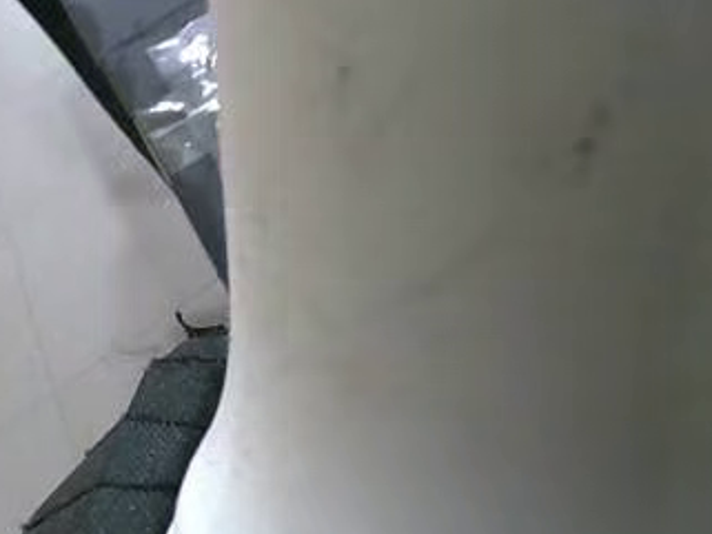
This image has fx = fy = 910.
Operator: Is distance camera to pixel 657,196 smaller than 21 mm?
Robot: No
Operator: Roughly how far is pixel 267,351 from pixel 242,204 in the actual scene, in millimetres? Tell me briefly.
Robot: ~10 mm
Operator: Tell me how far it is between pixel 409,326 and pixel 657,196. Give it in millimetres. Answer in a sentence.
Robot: The distance is about 17 mm.
